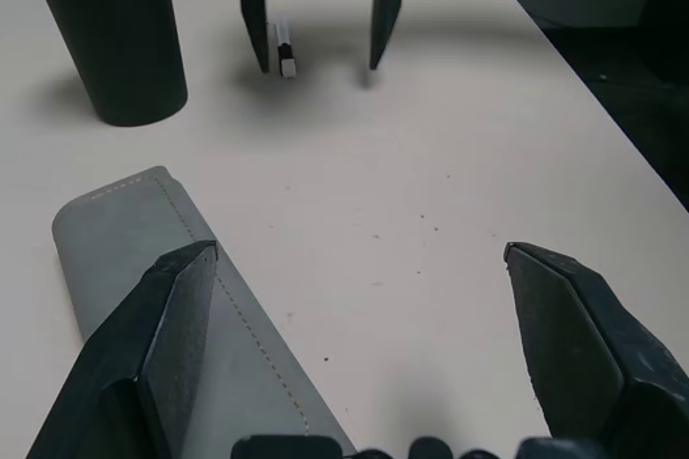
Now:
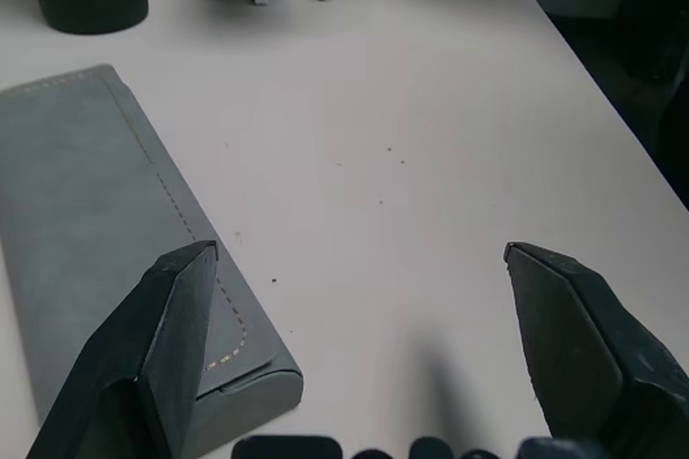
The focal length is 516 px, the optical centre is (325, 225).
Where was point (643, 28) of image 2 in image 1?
[671, 31]
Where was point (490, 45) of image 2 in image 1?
[510, 98]
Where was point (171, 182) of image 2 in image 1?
[227, 278]
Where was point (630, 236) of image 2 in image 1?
[663, 289]
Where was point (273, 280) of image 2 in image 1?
[325, 359]
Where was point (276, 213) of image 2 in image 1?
[322, 292]
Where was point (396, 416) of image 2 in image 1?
out of view
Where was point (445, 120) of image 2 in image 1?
[472, 183]
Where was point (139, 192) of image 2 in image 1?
hidden
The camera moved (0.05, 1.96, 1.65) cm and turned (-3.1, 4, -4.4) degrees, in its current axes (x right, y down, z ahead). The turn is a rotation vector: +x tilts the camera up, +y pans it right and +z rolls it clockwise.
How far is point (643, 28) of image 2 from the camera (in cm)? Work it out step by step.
In image 1: (671, 31)
Lens distortion: small
With the camera's turn undone = (671, 31) rotated by (3.1, -4, 4.4) degrees = (642, 33)
Disparity in y = 33 - 28 = 5 px, too small to triangulate
Depth ≈ 202.9 cm
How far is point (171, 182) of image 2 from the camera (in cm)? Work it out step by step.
In image 1: (227, 278)
Lens distortion: small
With the camera's turn undone = (227, 278) rotated by (3.1, -4, 4.4) degrees = (187, 241)
Disparity in y = 241 - 182 = 59 px
Pixels from centre = 241 - 225 = 16 px
Depth = (focal length × move down - pixels from centre × move ahead) / disparity = (516 × 1.96 - 16 × 1.65) / 59 = (1011.36 - 26.4) / 59 = 984.96 / 59 = 16.7 cm
